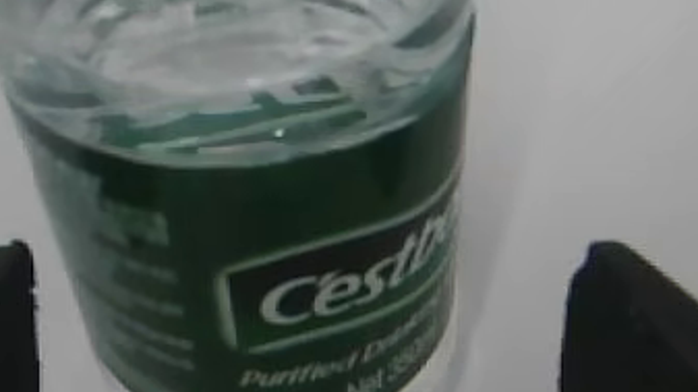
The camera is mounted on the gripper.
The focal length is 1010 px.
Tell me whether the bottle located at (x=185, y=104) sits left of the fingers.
Yep.
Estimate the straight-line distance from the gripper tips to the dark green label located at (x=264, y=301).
0.4cm.
